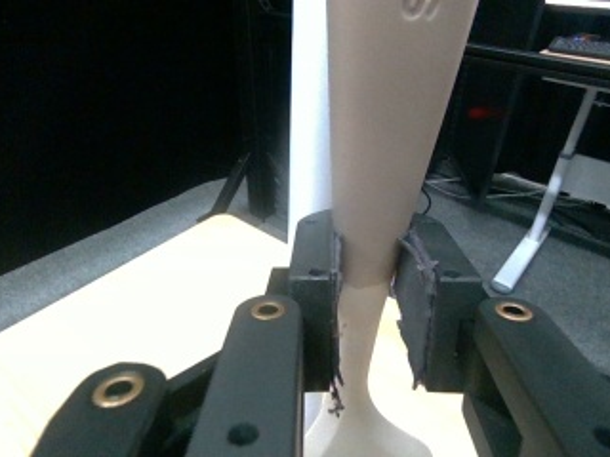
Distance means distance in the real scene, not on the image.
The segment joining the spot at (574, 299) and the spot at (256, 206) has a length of 1.17 metres.
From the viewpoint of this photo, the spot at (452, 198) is 1.84 metres away.
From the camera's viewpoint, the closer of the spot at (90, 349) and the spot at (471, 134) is the spot at (90, 349).
